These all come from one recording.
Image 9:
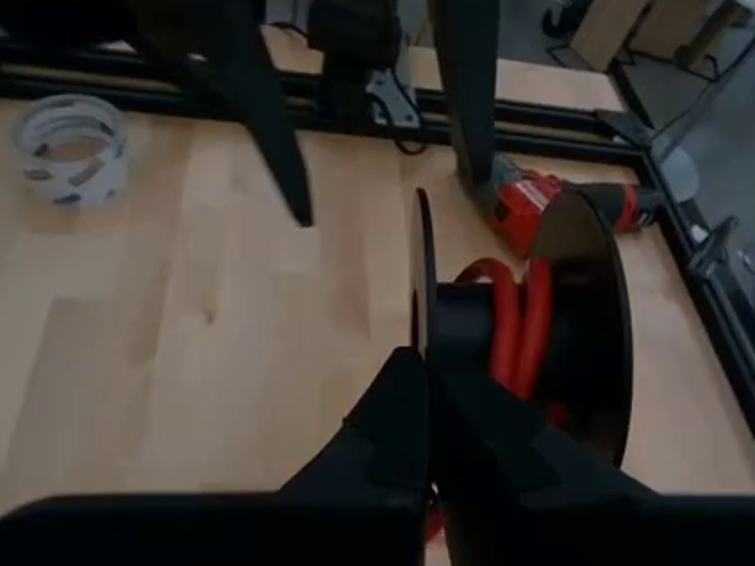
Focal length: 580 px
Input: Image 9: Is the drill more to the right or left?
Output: Right
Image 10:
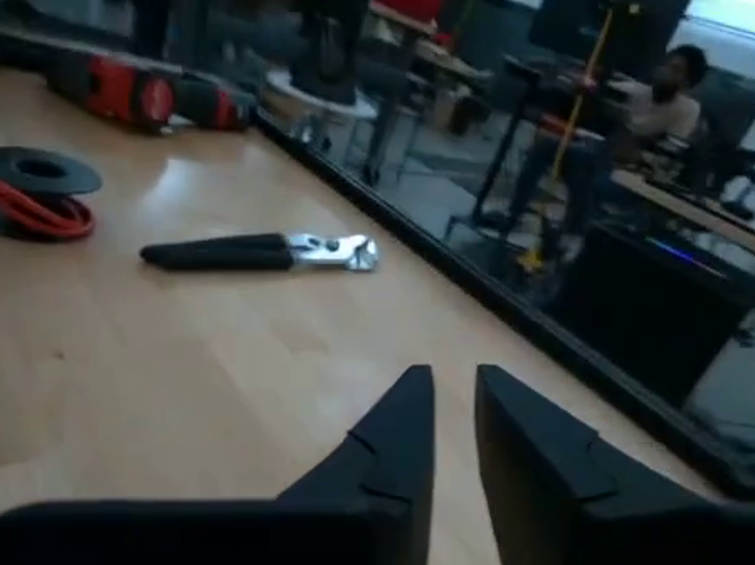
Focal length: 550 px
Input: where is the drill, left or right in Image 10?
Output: Left
